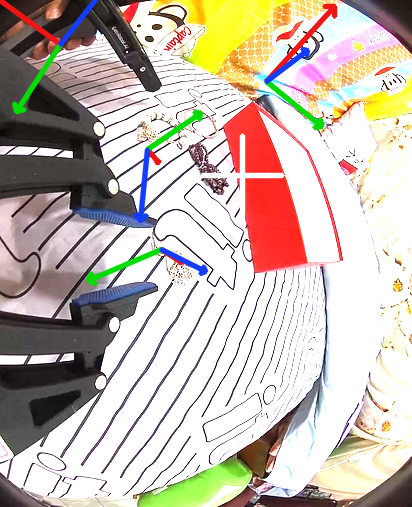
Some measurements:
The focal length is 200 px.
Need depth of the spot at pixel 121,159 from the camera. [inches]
roughly 6.1 inches
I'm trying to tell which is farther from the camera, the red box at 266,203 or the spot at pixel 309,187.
the spot at pixel 309,187
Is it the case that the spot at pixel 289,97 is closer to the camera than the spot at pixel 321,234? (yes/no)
no
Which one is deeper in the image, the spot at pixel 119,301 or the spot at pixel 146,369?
the spot at pixel 146,369
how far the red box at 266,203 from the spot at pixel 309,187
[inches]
roughly 7.7 inches
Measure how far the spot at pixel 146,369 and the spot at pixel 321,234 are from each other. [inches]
roughly 13.3 inches
